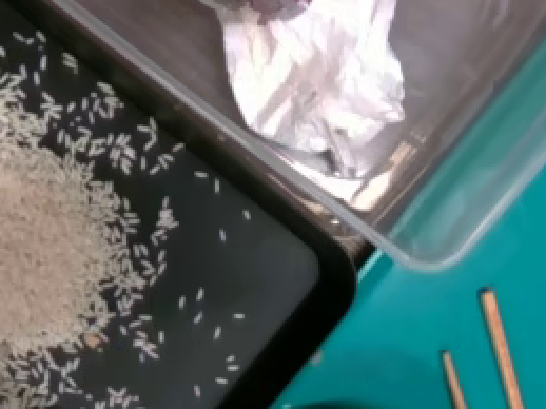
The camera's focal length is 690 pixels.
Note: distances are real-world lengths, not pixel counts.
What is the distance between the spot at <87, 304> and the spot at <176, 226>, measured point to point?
Roughly 6.0 cm.
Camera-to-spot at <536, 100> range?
Roughly 31.5 cm.
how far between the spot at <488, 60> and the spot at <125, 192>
Roughly 20.2 cm.
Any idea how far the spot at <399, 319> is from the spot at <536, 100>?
Roughly 13.6 cm.
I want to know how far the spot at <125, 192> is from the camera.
Roughly 35.0 cm.
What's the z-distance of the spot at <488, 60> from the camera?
Roughly 36.6 cm.
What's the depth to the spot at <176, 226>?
Roughly 35.5 cm.
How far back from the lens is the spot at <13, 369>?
Roughly 34.9 cm.
